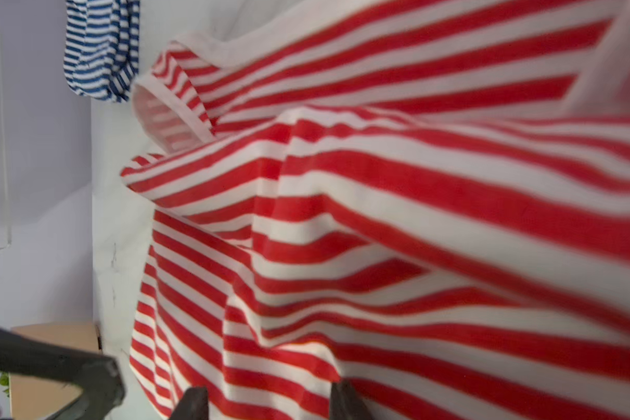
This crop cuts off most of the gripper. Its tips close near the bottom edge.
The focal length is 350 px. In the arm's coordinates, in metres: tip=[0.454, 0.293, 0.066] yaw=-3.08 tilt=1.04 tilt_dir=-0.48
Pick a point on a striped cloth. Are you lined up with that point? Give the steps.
Striped cloth: pixel (102, 3)
Going straight down, the gripper lands at: (362, 369)
Offset right in the image: about -0.304 m
Offset up in the image: about 0.237 m
Image right, in the arm's axes = (cos(yaw), sin(yaw)) = (cos(-3.08), sin(-3.08)) = (-0.998, -0.062)
Image up, in the arm's axes = (-sin(yaw), cos(yaw)) = (0.062, -0.998)
Move = offset right * image right + offset up * image up = -0.304 * (-0.998, -0.062) + 0.237 * (0.062, -0.998) = (0.318, -0.218) m
New position = tip + move = (0.454, 0.293) + (0.318, -0.218) = (0.772, 0.075) m
Distance to move = sqrt(0.318^2 + (-0.218)^2) = 0.386 m
Lined up (within 0.02 m)? 0.386 >= 0.02, so no
